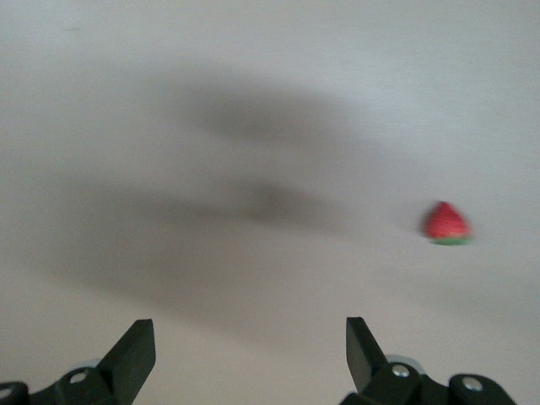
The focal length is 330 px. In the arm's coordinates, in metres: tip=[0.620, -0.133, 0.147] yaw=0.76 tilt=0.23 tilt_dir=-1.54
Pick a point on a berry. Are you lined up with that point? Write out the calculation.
Berry: at (445, 224)
Spot straight below the gripper: (283, 223)
Gap right in the picture ≈ 0.139 m
Gap up in the picture ≈ 0.007 m
Picture right, in the arm's axes = (cos(yaw), sin(yaw)) = (cos(0.76), sin(0.76)) = (0.725, 0.689)
Picture up, in the arm's axes = (-sin(yaw), cos(yaw)) = (-0.689, 0.725)
Move = gap right × picture right + gap up × picture up = 0.139 × (0.725, 0.689) + 0.007 × (-0.689, 0.725) = (0.096, 0.101) m
Target = tip + move = (0.620, -0.133) + (0.096, 0.101) = (0.716, -0.032) m
Length of the move = √(0.096² + 0.101²) = 0.139 m
Lined up (within 0.02 m)? 0.139 ≥ 0.02, so no
